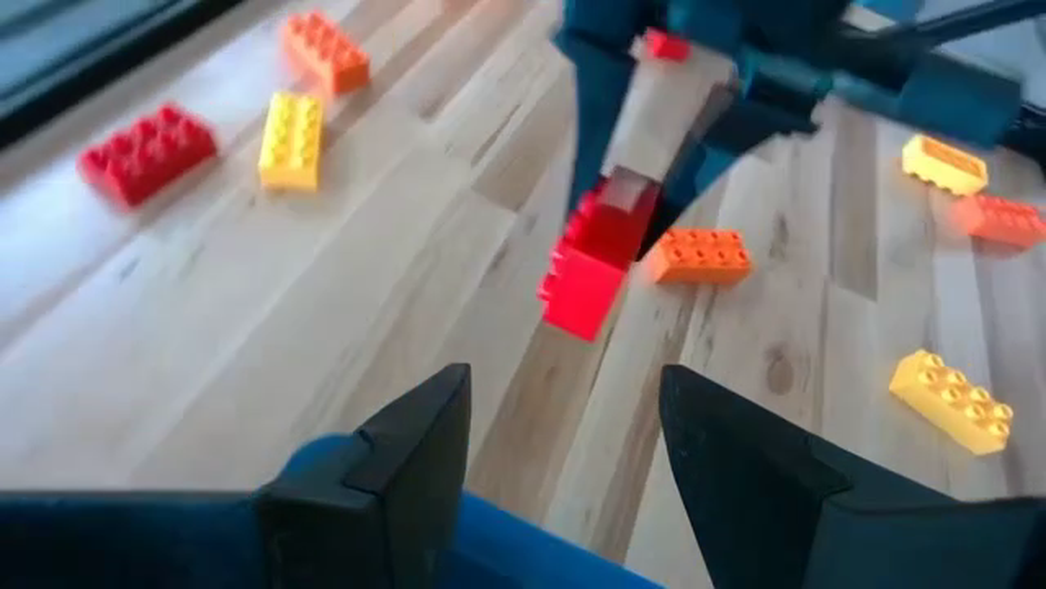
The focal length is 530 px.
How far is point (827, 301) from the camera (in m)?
0.377
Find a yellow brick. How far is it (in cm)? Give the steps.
Position in the image: (288, 161)
Endpoints: (264, 138), (319, 143)
Size in pixels = √((319 - 264)² + (143 - 138)²) = 55 px
Actual size ≈ 3.2 cm
Depth = focal length · actual size / size in pixels = 530 · 3.2 / 55 = 30.8 cm
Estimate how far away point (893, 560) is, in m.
0.049
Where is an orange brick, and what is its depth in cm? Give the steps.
Position in the image: (997, 220)
Endpoints: (994, 239), (1004, 201)
Size in pixels = √((1004 - 994)² + (239 - 201)²) = 39 px
Actual size ≈ 3.3 cm
Depth = focal length · actual size / size in pixels = 530 · 3.3 / 39 = 44.8 cm
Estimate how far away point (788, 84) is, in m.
0.175
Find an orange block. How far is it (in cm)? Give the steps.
Position in the image: (321, 49)
Endpoints: (308, 71), (345, 34)
Size in pixels = √((345 - 308)² + (71 - 34)²) = 52 px
Actual size ≈ 3.8 cm
Depth = focal length · actual size / size in pixels = 530 · 3.8 / 52 = 38.7 cm
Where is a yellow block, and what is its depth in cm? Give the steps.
Position in the image: (932, 386)
Endpoints: (936, 426), (968, 382)
Size in pixels = √((968 - 936)² + (426 - 382)²) = 54 px
Actual size ≈ 3.5 cm
Depth = focal length · actual size / size in pixels = 530 · 3.5 / 54 = 34.4 cm
